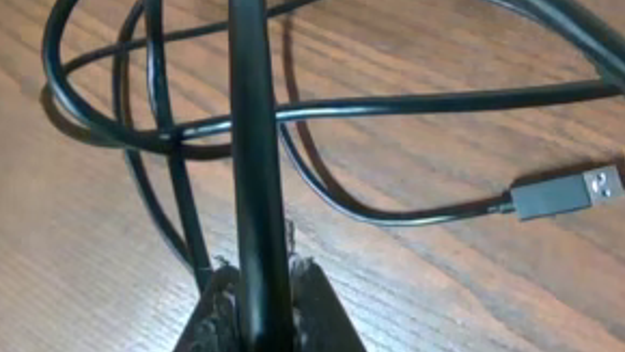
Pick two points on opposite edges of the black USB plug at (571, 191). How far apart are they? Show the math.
Physical size ≈ 4.0 cm
Edges: (514, 204), (621, 181)
Apparent size = √((621 − 514)² + (204 − 181)²) = 109 px
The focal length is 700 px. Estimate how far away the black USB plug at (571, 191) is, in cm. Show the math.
Depth = focal length × physical size / apparent size = 700 × 4.0 / 109 = 25.7 cm
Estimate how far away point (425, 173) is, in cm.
29.5
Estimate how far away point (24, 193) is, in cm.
37.5
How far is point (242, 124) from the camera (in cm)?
9.6
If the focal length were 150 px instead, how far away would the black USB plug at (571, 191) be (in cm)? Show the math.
Depth = focal length × physical size / apparent size = 150 × 4.0 / 109 = 5.5 cm
